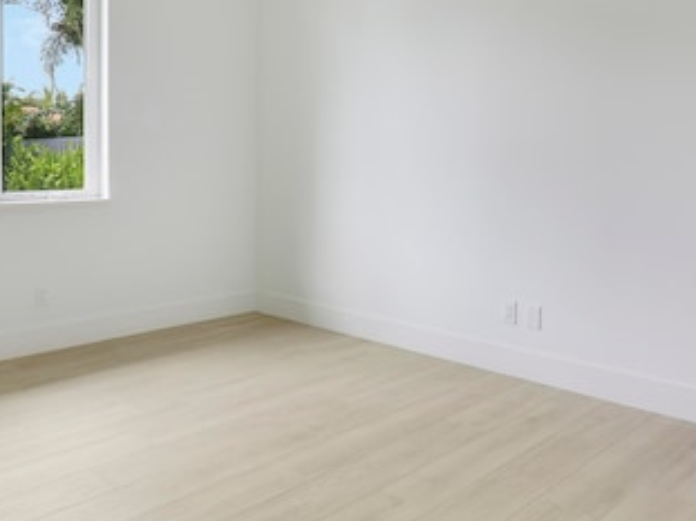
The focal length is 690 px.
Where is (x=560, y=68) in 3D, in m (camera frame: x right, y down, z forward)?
(1.07, -0.99, 3.55)

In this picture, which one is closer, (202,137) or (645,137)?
(645,137)

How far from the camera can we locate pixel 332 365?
3942 millimetres

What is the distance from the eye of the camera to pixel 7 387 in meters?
3.37

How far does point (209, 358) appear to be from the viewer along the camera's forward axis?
3965 millimetres

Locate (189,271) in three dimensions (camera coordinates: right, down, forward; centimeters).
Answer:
(-111, 7, 473)

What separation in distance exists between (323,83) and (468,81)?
113cm

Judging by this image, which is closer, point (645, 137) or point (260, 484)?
point (260, 484)

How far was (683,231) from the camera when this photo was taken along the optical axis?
3259 millimetres

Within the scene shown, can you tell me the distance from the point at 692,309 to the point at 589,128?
0.97 meters

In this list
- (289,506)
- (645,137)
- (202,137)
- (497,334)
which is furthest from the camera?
(202,137)

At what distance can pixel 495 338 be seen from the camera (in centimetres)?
392

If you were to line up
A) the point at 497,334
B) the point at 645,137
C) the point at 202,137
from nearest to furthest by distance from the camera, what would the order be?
the point at 645,137 → the point at 497,334 → the point at 202,137

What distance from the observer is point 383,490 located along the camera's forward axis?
98.9 inches

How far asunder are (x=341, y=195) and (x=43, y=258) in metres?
1.91

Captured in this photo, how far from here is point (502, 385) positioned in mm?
3701

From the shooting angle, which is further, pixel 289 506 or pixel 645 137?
pixel 645 137

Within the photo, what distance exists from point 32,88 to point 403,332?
105 inches

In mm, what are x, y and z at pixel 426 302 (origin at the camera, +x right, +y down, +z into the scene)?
(455, 244, 4211)

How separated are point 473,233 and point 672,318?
3.56ft

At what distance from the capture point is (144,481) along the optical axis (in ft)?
8.14

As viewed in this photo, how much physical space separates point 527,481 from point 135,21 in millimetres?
3424

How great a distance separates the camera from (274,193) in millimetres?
4991
